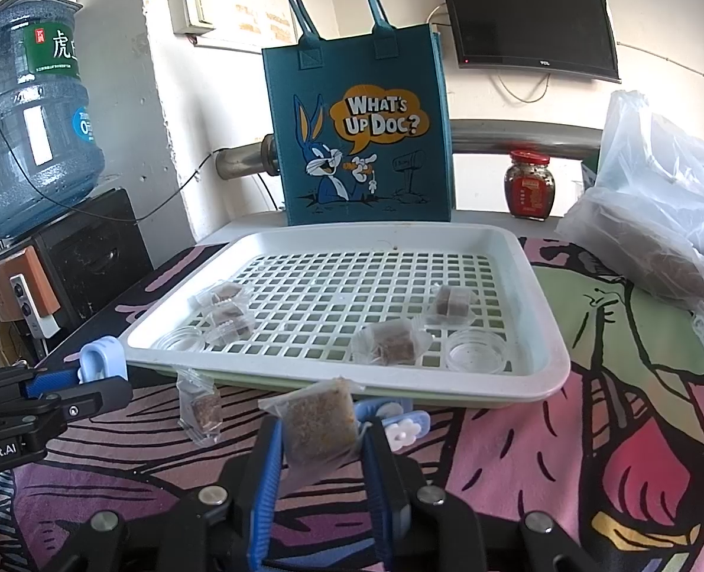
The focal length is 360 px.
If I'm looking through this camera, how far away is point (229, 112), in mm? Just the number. 669
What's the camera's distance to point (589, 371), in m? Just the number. 0.207
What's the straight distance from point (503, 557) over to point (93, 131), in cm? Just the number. 78.8
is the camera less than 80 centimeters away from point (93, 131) yes
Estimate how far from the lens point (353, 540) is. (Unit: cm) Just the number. 13.2
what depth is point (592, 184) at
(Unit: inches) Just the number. 16.8
